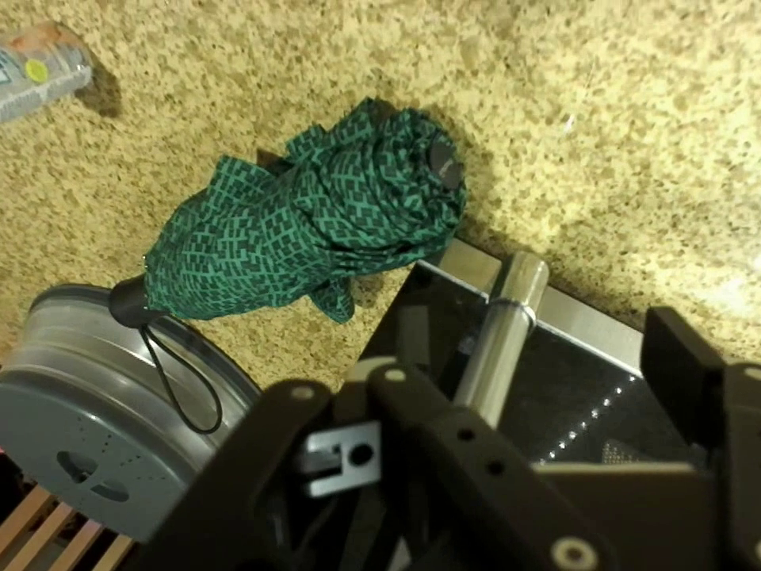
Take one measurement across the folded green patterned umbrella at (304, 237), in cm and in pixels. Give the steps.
Real size ≈ 9.6 cm
Opposite edges: (273, 159), (339, 322)
Size in pixels = sqrt((339 - 273)^2 + (322 - 159)^2) = 176 px
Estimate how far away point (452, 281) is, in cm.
26.2
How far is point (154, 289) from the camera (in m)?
0.327
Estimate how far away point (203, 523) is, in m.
0.083
